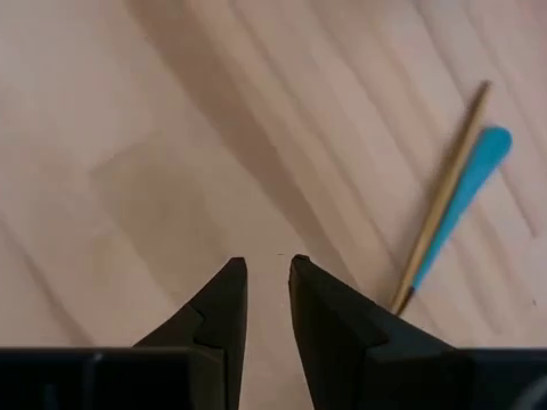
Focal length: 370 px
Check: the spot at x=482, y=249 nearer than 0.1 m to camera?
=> No
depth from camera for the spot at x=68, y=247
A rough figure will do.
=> That's 18 cm.
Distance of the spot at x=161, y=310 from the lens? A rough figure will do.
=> Somewhere near 19 cm.
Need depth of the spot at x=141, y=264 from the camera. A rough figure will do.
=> That's 19 cm.
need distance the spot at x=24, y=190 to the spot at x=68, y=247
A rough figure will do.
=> Approximately 4 cm.
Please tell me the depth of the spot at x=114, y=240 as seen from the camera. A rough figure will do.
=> 18 cm from the camera.
